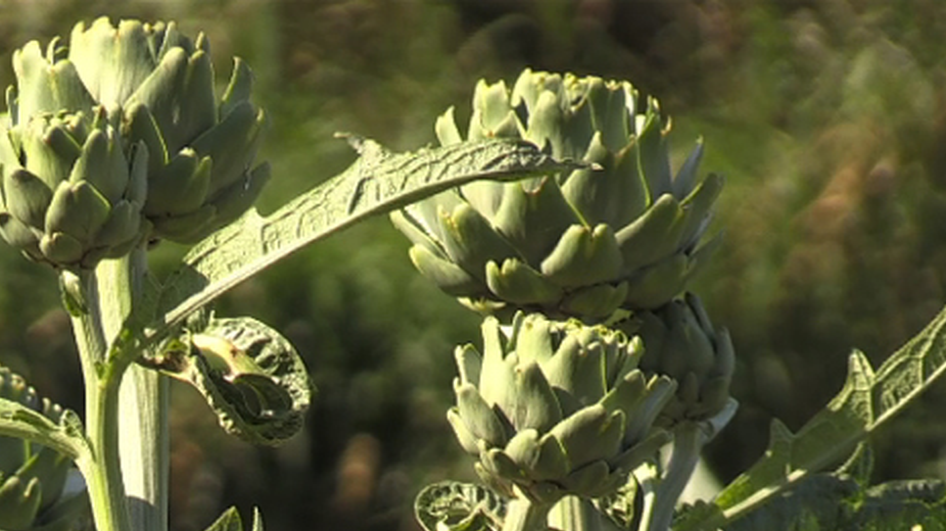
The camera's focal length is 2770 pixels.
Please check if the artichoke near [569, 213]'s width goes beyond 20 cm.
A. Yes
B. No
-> B.
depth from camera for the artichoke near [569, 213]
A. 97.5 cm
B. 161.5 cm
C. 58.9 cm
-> A.
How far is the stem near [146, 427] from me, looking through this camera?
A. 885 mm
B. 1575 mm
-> A.
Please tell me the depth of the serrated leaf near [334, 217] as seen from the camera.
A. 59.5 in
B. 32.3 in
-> B.
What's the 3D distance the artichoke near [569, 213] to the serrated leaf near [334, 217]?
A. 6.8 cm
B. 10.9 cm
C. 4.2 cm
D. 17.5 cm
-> D.
